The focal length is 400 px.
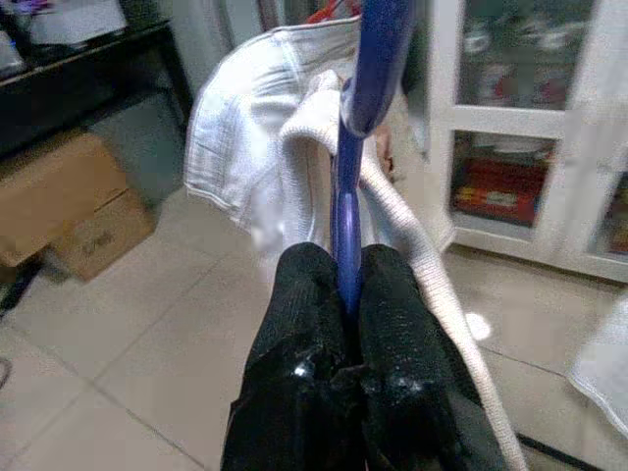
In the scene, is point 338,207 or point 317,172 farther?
point 317,172

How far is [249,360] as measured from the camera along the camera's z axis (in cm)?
6.7

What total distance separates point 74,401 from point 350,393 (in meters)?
1.16

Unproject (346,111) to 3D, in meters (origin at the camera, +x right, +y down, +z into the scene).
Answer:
(0.006, -0.021, 0.069)

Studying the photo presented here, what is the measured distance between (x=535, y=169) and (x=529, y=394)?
52.7 cm

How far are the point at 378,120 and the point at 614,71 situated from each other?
0.93 m

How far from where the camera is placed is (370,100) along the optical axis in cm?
6.4

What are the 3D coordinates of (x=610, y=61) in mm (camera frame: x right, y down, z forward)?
(559, -320, 741)

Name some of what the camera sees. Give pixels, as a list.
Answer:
- hanger (357, 109)

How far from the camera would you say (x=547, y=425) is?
2.613ft

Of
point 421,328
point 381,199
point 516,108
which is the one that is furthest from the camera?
point 516,108

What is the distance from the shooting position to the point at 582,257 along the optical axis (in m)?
1.00

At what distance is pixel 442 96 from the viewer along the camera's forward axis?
933 millimetres

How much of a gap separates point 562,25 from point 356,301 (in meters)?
1.01

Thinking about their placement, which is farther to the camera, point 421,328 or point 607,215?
point 607,215

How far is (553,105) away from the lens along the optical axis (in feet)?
2.85

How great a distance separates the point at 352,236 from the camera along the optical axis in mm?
84

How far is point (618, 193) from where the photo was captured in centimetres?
90.8
